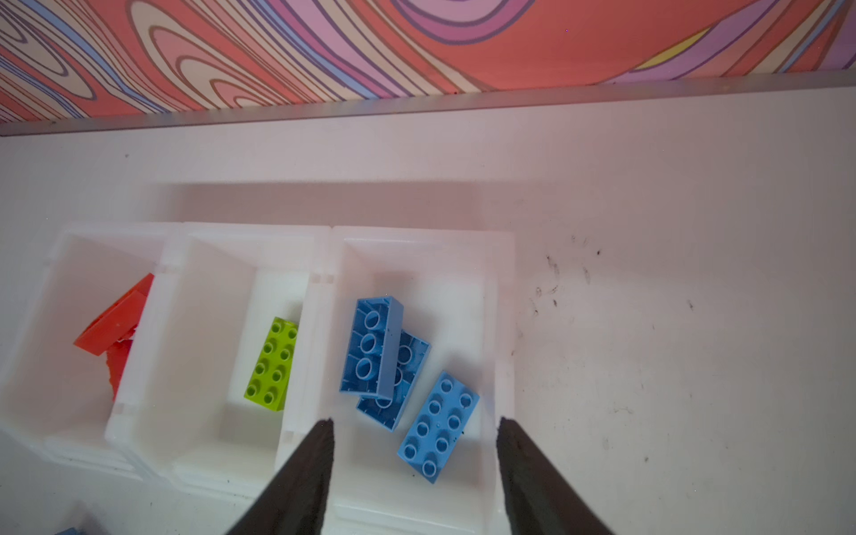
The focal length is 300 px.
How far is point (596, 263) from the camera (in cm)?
24.9
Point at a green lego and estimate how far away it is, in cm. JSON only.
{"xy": [269, 381], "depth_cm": 23.9}
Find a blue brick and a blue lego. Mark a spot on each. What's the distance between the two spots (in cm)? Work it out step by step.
Blue brick: at (432, 437), depth ≈ 21.1 cm
Blue lego: at (384, 409), depth ≈ 22.3 cm
Offset in the image plane ≈ 3.7 cm
Depth offset = 22.3 - 21.1 = 1.2 cm
Straight-line distance = sqrt(offset in the image plane^2 + depth offset^2) = sqrt(3.7^2 + 1.2^2) = 3.9 cm
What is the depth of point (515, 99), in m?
0.320
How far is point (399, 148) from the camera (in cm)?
31.3
